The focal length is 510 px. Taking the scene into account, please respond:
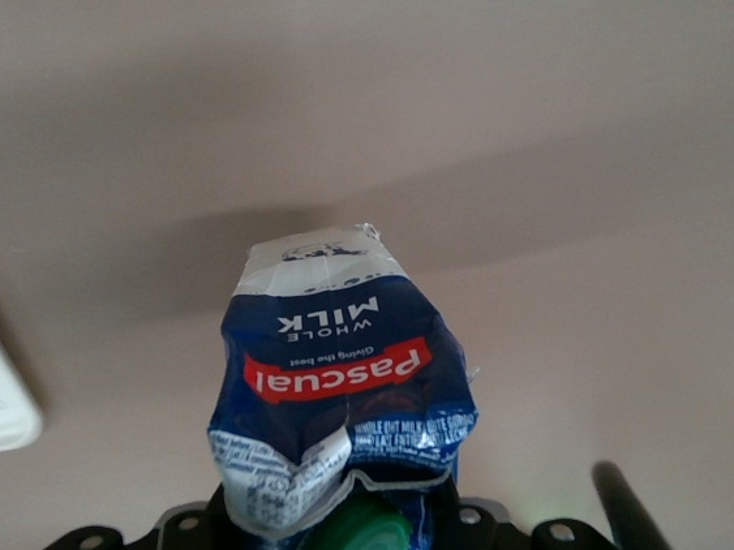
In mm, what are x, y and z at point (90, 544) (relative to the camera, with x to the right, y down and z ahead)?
(-57, 56, 103)

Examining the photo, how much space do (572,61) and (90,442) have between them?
1.657ft

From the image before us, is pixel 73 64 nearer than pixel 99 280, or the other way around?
pixel 73 64

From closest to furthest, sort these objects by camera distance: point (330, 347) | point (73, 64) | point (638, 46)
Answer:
point (330, 347) → point (73, 64) → point (638, 46)

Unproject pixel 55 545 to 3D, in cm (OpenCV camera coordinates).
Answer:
(-6.6, 5.8, 10.6)

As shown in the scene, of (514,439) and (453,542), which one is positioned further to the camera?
(514,439)

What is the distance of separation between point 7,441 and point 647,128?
0.58 metres

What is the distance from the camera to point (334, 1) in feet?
1.02

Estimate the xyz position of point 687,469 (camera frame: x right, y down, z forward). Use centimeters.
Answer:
(36.9, 22.4, 56.3)

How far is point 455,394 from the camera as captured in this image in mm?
111

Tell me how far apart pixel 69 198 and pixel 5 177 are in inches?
1.57

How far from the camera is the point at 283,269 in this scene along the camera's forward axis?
172 millimetres

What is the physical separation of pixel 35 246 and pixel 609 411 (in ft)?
1.74

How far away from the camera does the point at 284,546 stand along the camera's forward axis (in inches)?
4.30

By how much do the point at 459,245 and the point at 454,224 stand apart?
1.9cm

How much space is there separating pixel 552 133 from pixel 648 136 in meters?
0.08

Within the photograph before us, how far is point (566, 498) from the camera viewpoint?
0.57 metres

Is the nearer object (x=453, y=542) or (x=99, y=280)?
(x=453, y=542)

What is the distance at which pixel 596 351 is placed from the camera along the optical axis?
1.523 ft

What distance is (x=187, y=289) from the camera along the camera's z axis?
39.3cm

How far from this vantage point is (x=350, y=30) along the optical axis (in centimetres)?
31.9

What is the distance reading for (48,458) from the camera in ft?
1.51

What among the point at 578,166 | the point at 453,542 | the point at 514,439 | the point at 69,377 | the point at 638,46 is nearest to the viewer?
the point at 453,542
